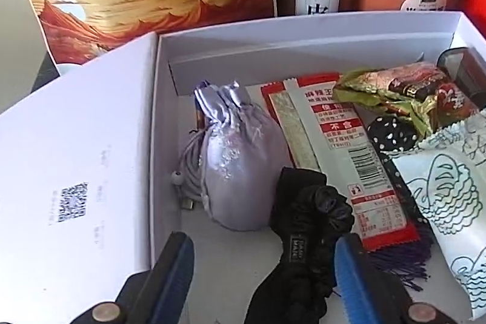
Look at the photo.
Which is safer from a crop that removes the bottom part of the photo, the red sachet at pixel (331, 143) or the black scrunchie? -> The red sachet.
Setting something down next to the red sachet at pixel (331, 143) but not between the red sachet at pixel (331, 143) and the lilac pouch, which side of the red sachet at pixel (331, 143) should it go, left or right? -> Right.
